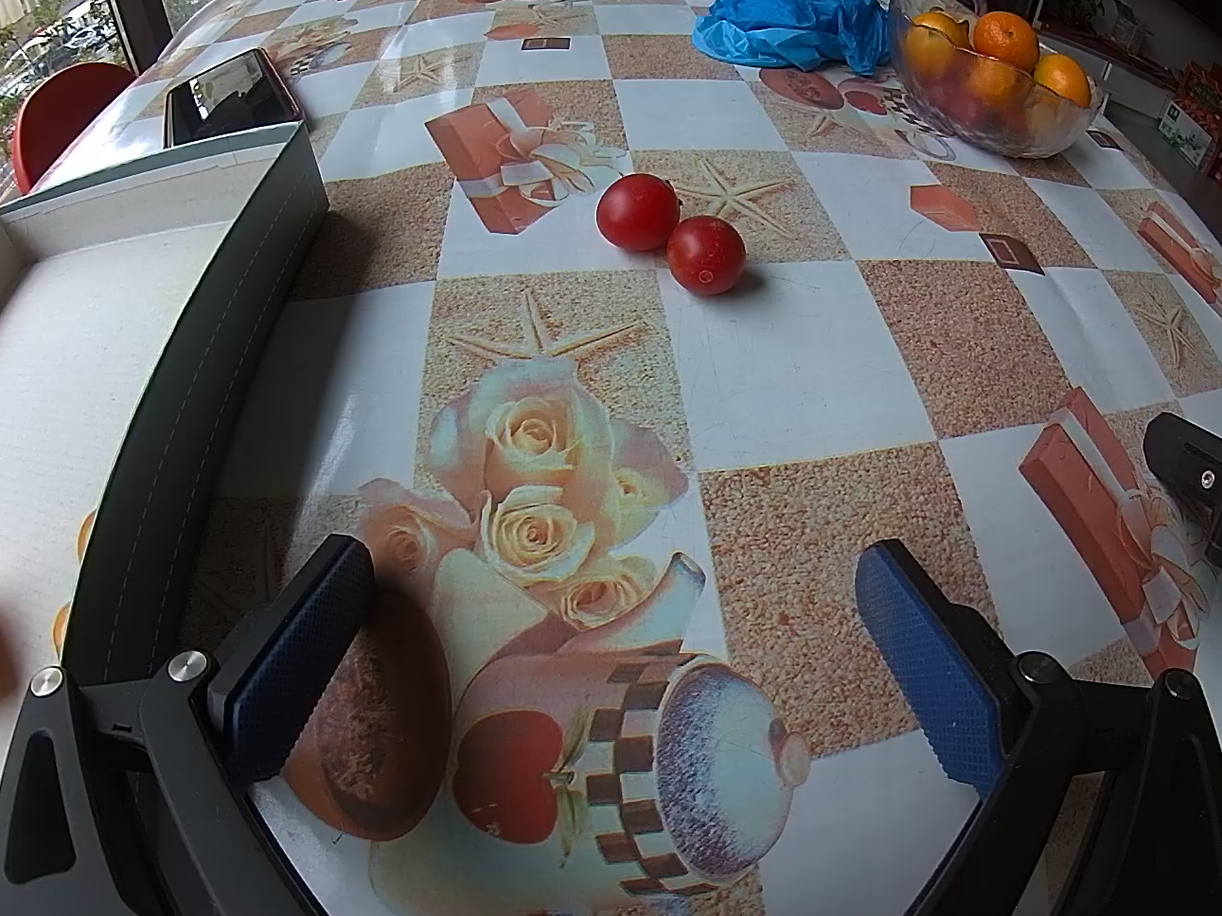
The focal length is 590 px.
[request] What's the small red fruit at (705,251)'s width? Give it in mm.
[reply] Probably around 21 mm.
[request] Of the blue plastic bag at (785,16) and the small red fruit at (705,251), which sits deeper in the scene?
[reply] Probably the blue plastic bag.
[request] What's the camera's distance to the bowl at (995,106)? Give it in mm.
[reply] 204 mm from the camera.
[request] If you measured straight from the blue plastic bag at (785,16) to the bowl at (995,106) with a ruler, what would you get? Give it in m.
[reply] Close to 0.12 m.
